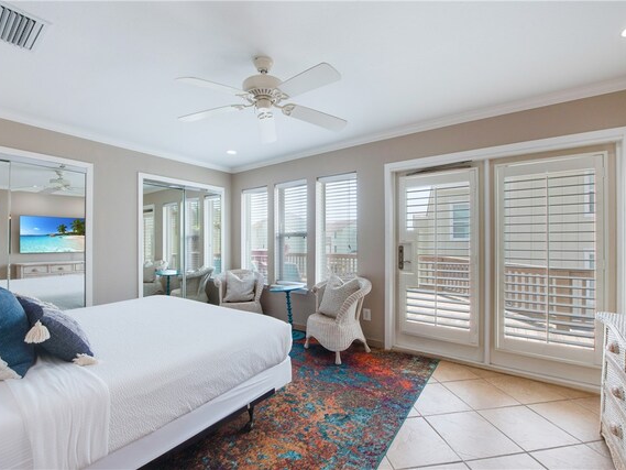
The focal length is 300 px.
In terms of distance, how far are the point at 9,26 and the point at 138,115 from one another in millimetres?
1216

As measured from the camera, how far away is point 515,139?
280 centimetres

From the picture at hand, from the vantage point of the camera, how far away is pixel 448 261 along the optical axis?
3.15m

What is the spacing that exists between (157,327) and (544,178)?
3.36m

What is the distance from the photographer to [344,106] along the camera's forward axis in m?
2.77

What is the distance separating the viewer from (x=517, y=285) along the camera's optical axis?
2838 millimetres

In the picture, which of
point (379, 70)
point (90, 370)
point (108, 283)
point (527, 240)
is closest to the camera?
point (90, 370)

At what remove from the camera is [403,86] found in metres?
2.44

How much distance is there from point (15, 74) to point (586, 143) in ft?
14.5

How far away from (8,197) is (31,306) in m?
2.17

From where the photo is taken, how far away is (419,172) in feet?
10.9

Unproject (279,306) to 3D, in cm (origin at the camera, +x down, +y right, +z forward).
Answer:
(106, -50, 444)

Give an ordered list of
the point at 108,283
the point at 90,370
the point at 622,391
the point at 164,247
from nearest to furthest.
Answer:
the point at 90,370
the point at 622,391
the point at 108,283
the point at 164,247

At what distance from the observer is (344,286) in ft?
11.0

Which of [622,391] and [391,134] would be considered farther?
[391,134]

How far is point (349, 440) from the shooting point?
1925 millimetres

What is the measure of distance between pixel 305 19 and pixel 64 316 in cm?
210

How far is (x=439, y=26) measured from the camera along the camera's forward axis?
1.76 meters

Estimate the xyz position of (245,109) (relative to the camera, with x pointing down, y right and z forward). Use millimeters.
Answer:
(-1146, -618, 2727)

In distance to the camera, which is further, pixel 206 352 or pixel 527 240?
pixel 527 240

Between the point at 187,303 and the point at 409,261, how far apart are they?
2.36m

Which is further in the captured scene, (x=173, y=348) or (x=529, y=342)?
(x=529, y=342)

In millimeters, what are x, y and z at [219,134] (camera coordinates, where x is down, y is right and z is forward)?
(-1138, -1068, 3379)
